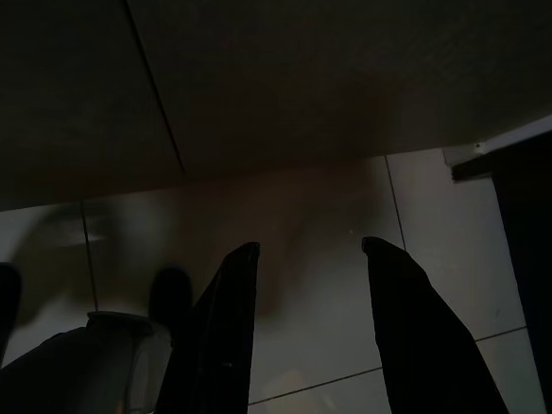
Along the camera's viewing axis, the surface at (385, 149) is 0.597m out.
The surface at (385, 149) and the surface at (485, 39) sit about 0.334m from each other.
The depth gap between the surface at (485, 39) and the farther surface at (352, 223) is 0.424m.
The surface at (463, 145) appears at a camera distance of 0.667m.
The depth of the surface at (438, 34) is 0.245m.
